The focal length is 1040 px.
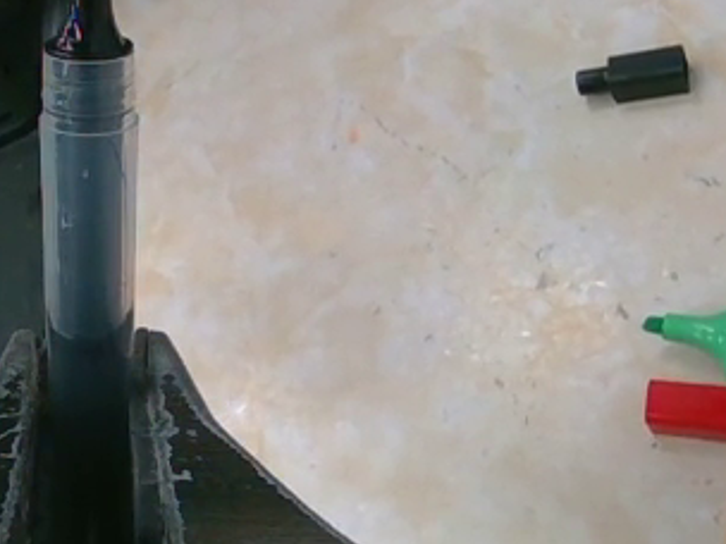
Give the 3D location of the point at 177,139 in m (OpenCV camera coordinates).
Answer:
(-0.081, -0.058, 0.448)

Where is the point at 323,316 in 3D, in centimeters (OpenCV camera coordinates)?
(-1.5, 1.6, 37.9)

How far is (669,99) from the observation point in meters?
0.37

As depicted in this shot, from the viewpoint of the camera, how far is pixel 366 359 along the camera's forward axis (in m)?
0.36

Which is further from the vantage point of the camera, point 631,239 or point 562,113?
point 562,113

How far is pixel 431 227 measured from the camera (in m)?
0.38

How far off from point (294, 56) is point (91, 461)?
0.35m

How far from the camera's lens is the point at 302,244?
1.304 feet

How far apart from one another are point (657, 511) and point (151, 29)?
31.2cm

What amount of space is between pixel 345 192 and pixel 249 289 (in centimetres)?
5.2

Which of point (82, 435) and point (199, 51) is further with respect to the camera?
point (199, 51)

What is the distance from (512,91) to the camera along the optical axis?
392 millimetres

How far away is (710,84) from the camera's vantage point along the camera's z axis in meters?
0.36

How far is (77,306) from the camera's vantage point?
108 mm

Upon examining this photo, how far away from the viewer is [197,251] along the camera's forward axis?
0.42 m

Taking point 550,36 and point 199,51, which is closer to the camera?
point 550,36

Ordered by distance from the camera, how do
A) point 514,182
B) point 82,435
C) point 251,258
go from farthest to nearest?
1. point 251,258
2. point 514,182
3. point 82,435

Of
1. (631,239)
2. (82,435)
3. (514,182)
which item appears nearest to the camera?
(82,435)

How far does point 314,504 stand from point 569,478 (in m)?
0.08

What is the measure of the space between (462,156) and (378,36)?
7.4 cm

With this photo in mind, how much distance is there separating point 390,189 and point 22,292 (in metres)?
0.17

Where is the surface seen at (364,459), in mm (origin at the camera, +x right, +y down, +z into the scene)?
(-1, 61, 349)

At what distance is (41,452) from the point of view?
9.4 centimetres
